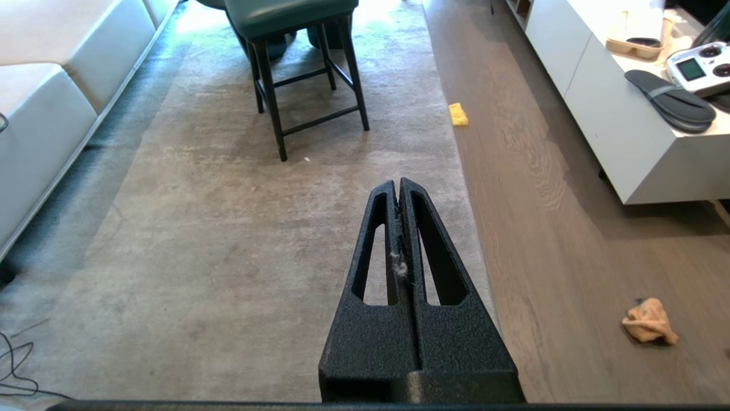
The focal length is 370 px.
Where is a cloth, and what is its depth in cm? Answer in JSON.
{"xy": [648, 322], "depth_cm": 101.0}
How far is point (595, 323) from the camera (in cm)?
108.4
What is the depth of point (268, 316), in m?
1.155
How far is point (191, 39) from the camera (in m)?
2.293
